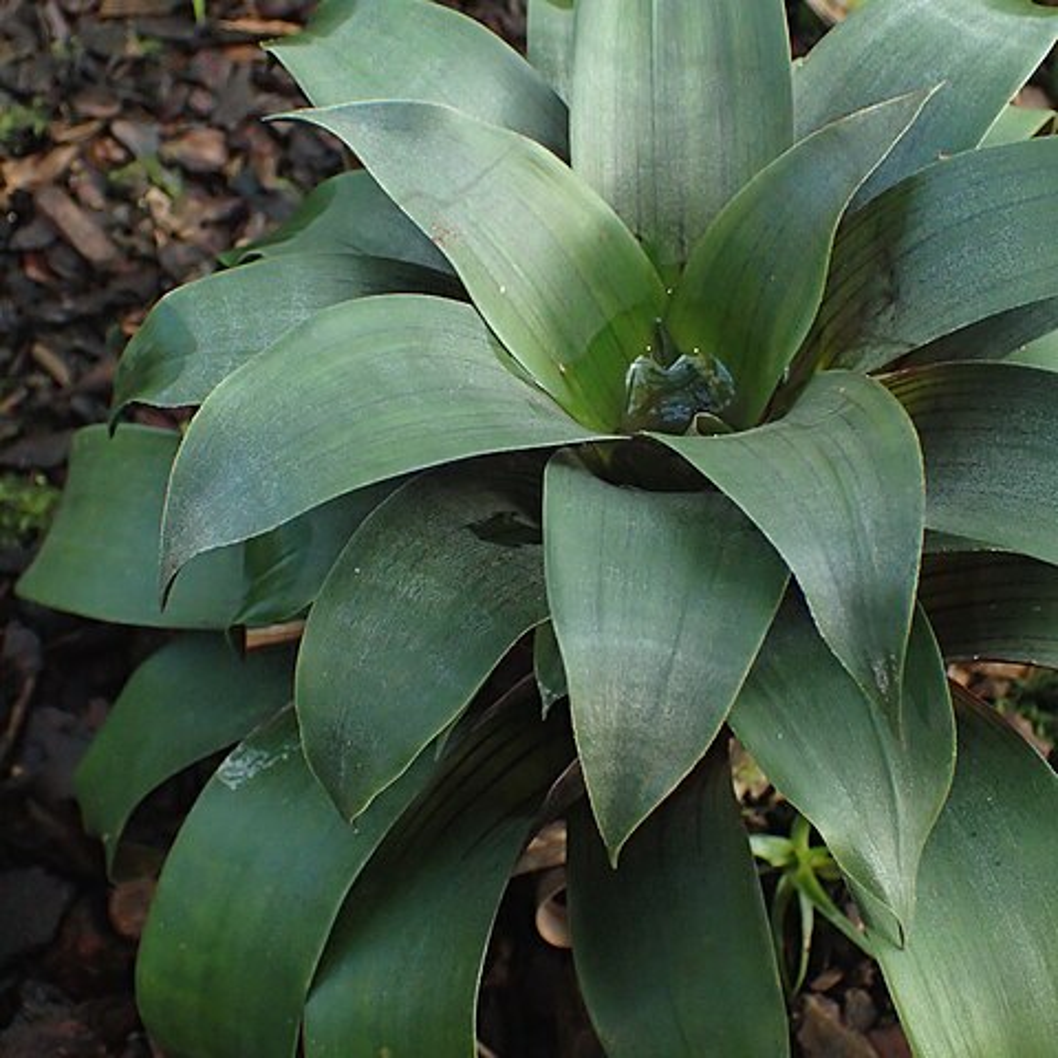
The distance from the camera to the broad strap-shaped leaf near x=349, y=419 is 83.7 cm.
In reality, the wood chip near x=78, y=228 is 1.9 cm wide.
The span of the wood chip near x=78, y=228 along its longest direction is 5.7 cm.
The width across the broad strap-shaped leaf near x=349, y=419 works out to 6.1 cm.
